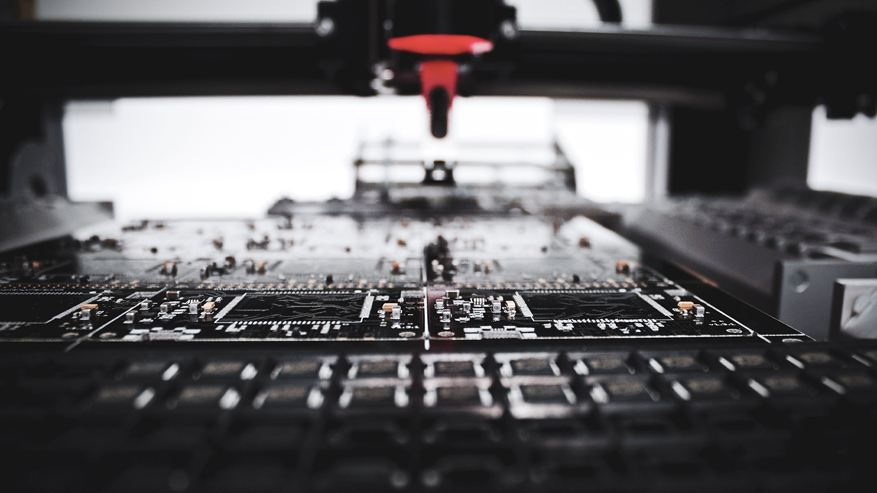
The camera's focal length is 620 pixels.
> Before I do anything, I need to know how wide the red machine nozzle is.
Maybe 3 cm.
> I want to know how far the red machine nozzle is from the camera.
The red machine nozzle sits about 16 cm away.
